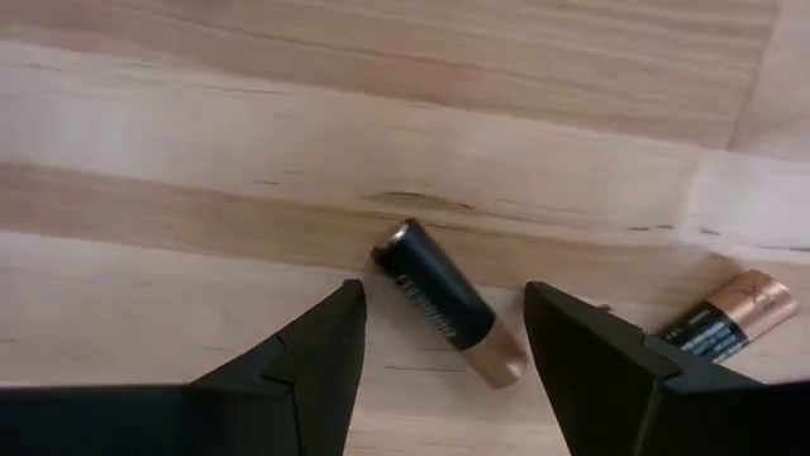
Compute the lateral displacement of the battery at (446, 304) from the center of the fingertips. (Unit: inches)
left by 0.1
